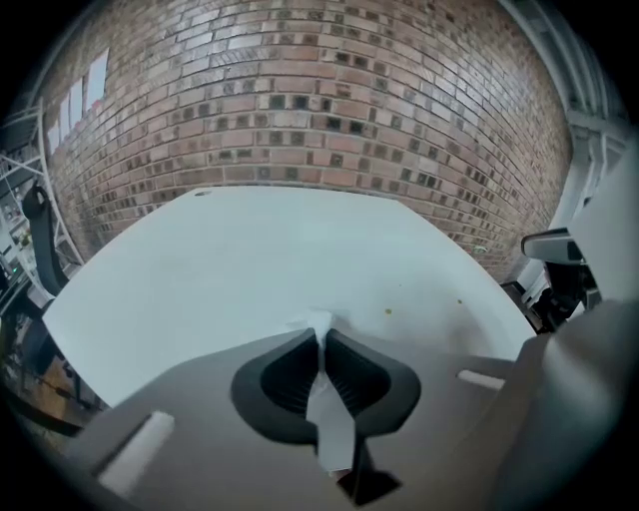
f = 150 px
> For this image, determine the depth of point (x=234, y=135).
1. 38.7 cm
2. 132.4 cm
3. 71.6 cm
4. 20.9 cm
1
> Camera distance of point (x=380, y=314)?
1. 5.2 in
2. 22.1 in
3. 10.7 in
1
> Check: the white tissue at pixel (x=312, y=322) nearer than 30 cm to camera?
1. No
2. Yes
2
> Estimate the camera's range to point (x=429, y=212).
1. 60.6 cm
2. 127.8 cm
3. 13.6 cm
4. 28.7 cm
1
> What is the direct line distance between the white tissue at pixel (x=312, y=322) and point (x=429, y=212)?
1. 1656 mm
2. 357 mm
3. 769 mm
3
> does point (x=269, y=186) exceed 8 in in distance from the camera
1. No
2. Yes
2
